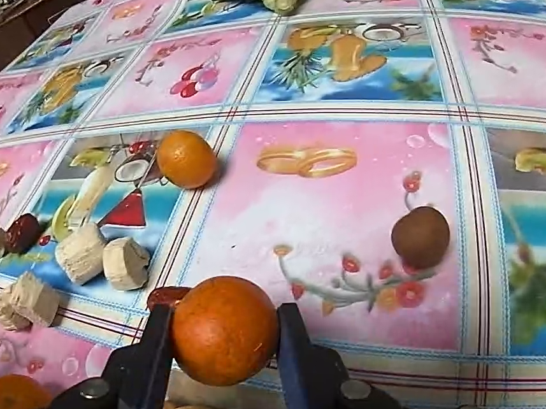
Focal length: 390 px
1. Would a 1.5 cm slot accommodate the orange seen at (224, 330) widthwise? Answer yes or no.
no
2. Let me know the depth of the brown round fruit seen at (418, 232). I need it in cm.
By my estimate, the brown round fruit seen at (418, 232) is 14 cm from the camera.
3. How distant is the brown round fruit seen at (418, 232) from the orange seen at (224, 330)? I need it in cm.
The real-world distance between the orange seen at (224, 330) and the brown round fruit seen at (418, 232) is approximately 9 cm.
